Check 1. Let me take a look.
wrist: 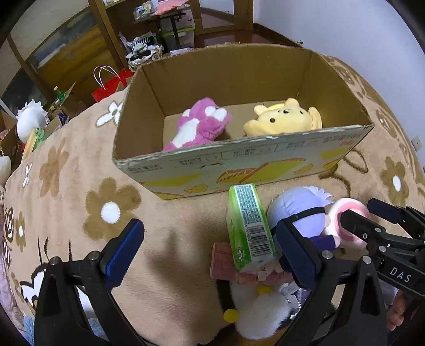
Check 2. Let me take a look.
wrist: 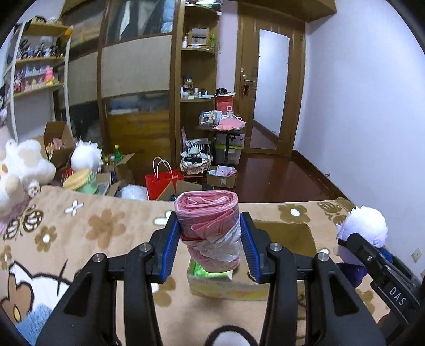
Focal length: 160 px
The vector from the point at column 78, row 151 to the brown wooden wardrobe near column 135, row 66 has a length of 784 mm.
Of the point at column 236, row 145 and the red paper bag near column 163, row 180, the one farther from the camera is the point at column 236, row 145.
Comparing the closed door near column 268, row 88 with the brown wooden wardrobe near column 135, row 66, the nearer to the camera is the brown wooden wardrobe.
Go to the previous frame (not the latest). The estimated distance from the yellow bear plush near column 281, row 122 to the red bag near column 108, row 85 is 836 mm.
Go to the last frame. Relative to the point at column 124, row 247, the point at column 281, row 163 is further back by 1586 mm.
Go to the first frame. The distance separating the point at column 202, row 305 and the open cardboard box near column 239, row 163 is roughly 171 mm.
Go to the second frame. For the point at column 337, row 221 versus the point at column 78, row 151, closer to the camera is the point at column 337, row 221.
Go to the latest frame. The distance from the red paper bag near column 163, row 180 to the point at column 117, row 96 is 876 mm.
